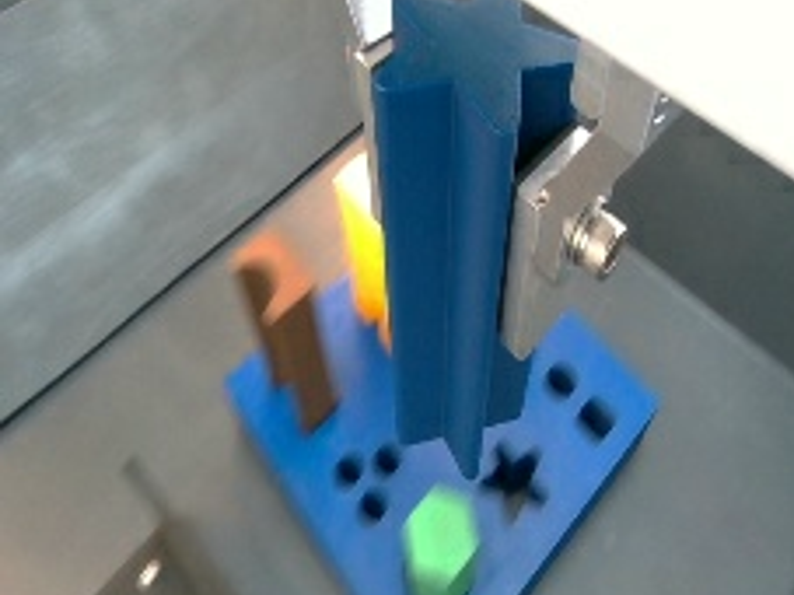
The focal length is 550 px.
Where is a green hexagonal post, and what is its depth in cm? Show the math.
Location: (438, 537)
Opposite edges: (403, 551), (477, 551)
Span in the image = 477 - 403 = 74 px
Physical span ≈ 4.0 cm
Distance = focal length * physical span / span in the image = 550 * 4.0 / 74 = 29.7 cm
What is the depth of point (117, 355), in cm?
47.2
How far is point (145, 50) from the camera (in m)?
0.484
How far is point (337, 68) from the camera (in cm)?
58.5
